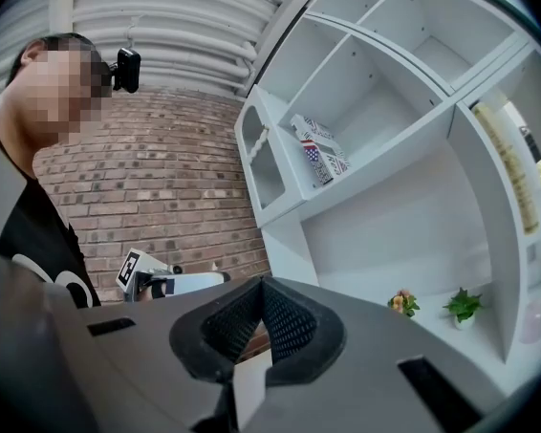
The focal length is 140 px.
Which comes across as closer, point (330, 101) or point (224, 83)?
point (330, 101)

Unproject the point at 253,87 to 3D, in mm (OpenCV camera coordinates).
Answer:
(-76, -642, 562)

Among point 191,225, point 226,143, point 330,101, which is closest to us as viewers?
point 330,101

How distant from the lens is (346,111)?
46.7 cm

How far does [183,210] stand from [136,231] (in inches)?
8.99

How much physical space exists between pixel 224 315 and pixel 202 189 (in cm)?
71.9

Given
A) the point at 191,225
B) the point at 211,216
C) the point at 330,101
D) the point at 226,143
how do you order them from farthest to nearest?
the point at 226,143
the point at 211,216
the point at 191,225
the point at 330,101

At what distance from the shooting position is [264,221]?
1.941ft

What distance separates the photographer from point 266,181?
610 mm

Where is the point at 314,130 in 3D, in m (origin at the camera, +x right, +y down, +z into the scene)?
(0.144, -0.270, 0.405)

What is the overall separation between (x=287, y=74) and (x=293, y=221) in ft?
2.394

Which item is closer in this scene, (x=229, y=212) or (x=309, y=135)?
(x=309, y=135)

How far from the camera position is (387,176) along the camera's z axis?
1.292ft

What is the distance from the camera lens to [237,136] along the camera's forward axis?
75.1 centimetres

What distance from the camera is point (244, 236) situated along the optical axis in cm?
72.3

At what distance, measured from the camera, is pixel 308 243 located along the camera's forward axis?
78.4 cm

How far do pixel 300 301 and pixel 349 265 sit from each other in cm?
65.0

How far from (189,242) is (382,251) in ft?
2.593

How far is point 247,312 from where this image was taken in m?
0.087

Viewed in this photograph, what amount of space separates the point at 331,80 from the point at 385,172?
33.4cm

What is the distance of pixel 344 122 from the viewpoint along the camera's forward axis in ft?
1.606

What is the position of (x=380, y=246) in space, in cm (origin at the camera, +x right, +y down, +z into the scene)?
(42.9, 12.0, 48.9)

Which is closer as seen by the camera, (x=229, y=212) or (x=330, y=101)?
(x=330, y=101)
